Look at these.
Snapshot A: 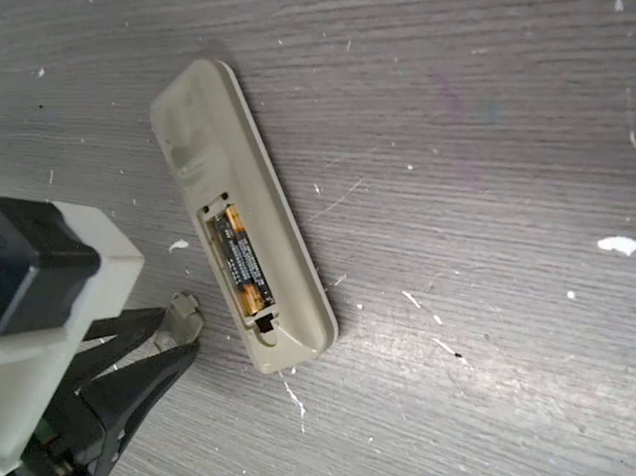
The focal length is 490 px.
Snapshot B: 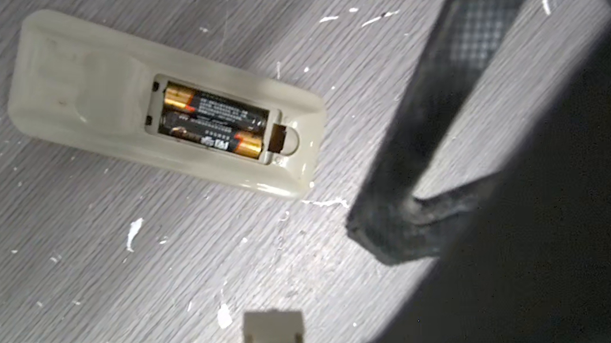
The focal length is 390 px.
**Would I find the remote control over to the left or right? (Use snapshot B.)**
left

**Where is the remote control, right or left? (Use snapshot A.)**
left

